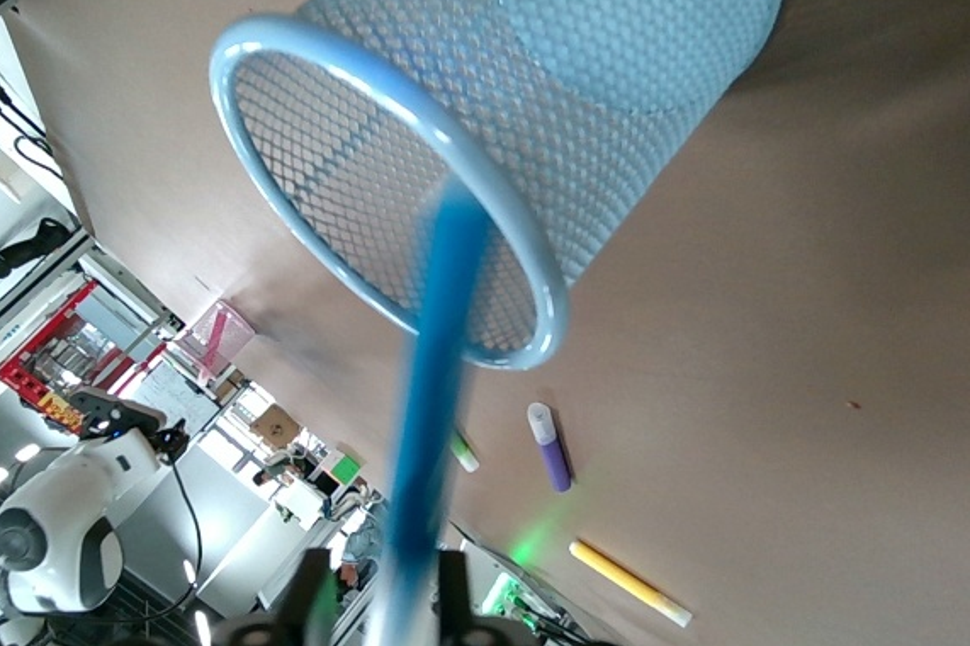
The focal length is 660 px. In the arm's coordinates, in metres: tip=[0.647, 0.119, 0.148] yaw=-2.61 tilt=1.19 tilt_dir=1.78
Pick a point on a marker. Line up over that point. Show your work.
Marker: pixel (435, 383)
Where the gripper would land: (684, 194)
Gap right in the picture: about -0.011 m
Gap up in the picture: about 0.058 m (measured parallel to the ground, though from here the point appears below the landing spot)
Picture right, in the arm's axes = (cos(yaw), sin(yaw)) = (cos(-2.61), sin(-2.61)) = (-0.862, -0.507)
Picture up, in the arm's axes = (-sin(yaw), cos(yaw)) = (0.507, -0.862)
Move = gap right * picture right + gap up * picture up = -0.011 * (-0.862, -0.507) + 0.058 * (0.507, -0.862) = (0.039, -0.044) m
Goal = tip + move = (0.647, 0.119) + (0.039, -0.044) = (0.686, 0.075) m
Length of the move = sqrt(0.039^2 + (-0.044)^2) = 0.059 m
Lined up to begin with (within 0.02 m)? 0.059 >= 0.02, so no
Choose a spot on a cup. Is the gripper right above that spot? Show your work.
Cup: pixel (564, 109)
Where the gripper would land: (684, 194)
Gap right in the picture: about -0.019 m
Gap up in the picture: about 0.086 m
Picture right, in the arm's axes = (cos(yaw), sin(yaw)) = (cos(-2.61), sin(-2.61)) = (-0.862, -0.507)
Picture up, in the arm's axes = (-sin(yaw), cos(yaw)) = (0.507, -0.862)
Move = gap right * picture right + gap up * picture up = -0.019 * (-0.862, -0.507) + 0.086 * (0.507, -0.862) = (0.060, -0.064) m
Goal = tip + move = (0.647, 0.119) + (0.060, -0.064) = (0.707, 0.055) m
Length of the move = sqrt(0.060^2 + (-0.064)^2) = 0.088 m
Lined up (within 0.02 m)? 0.088 >= 0.02, so no
